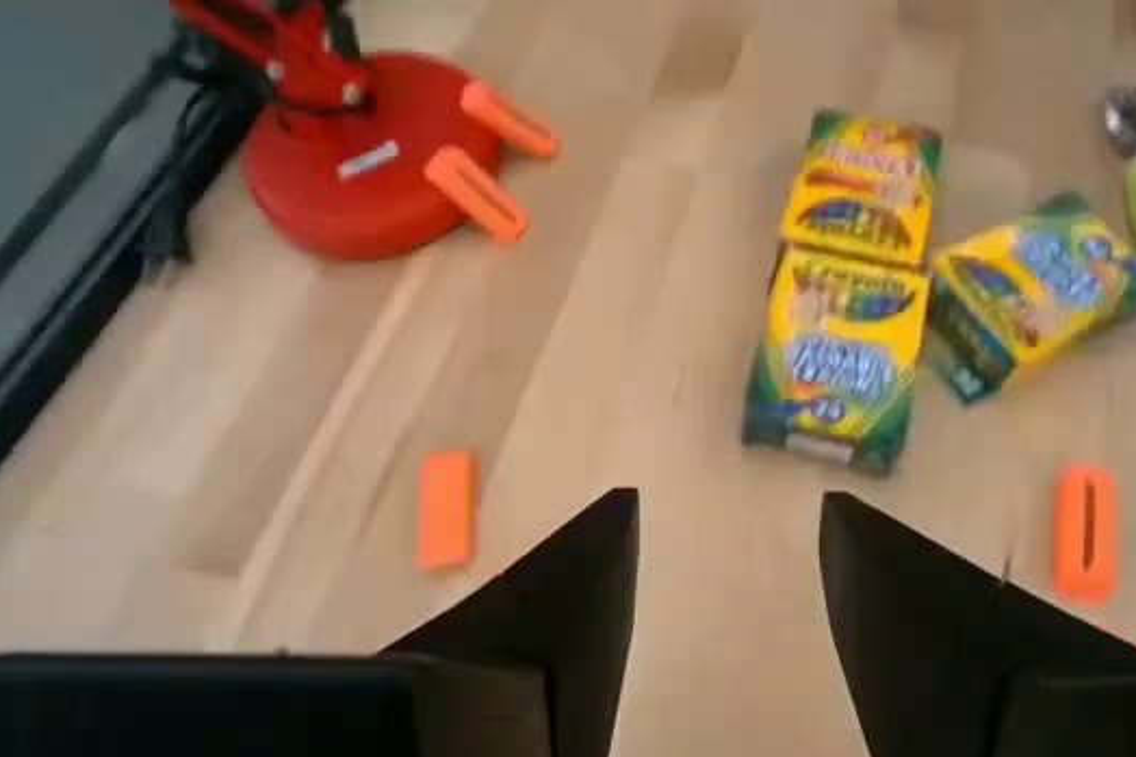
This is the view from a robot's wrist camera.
The actual distance between the box at x=831, y=382 and the orange eraser at x=449, y=465 is close to 0.18 m.
